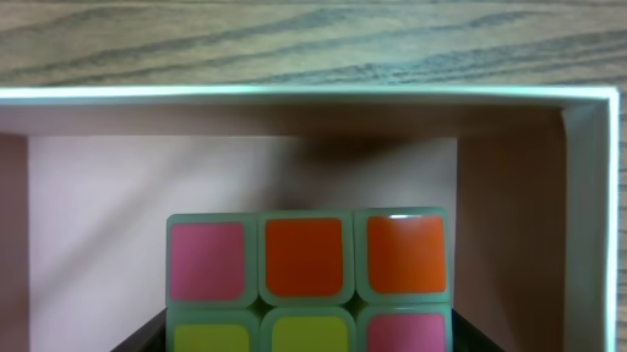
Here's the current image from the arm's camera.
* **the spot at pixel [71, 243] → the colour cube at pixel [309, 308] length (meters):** 0.146
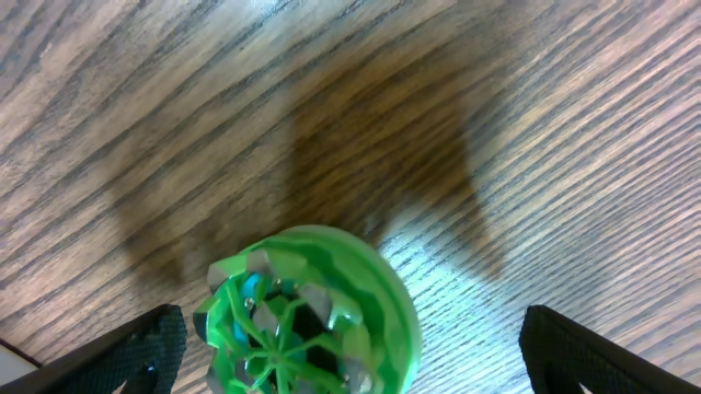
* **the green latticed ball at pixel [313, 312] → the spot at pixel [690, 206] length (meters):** 0.113
